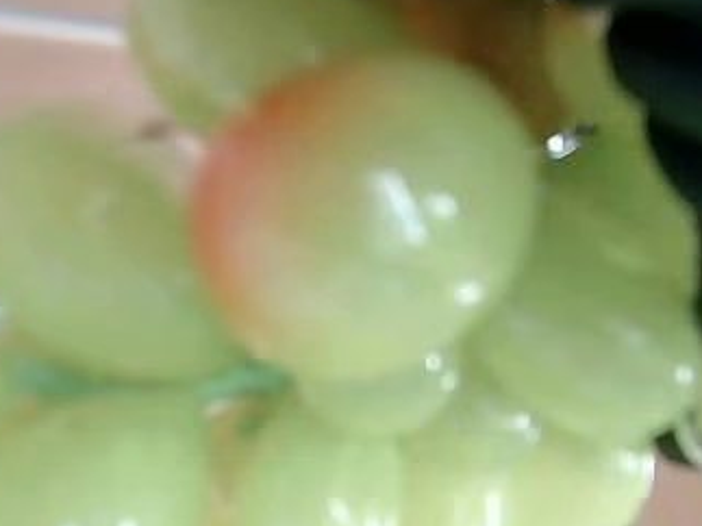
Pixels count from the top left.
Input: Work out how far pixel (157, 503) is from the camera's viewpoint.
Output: 82 mm
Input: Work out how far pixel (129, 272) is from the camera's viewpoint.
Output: 80 mm
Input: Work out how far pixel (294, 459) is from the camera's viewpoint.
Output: 90 mm
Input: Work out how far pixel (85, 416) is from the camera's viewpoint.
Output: 85 mm
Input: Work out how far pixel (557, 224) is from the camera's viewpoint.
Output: 81 mm
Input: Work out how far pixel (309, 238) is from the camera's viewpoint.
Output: 65 mm
